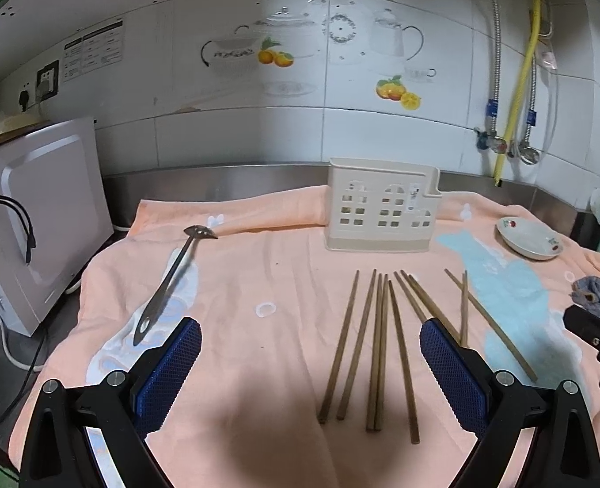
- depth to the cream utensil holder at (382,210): 16.2 inches
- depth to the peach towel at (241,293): 13.6 inches
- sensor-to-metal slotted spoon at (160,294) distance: 12.4 inches
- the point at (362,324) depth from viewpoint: 11.9 inches
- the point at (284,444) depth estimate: 6.9 inches
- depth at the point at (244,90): 17.0 inches
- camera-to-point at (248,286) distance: 14.1 inches
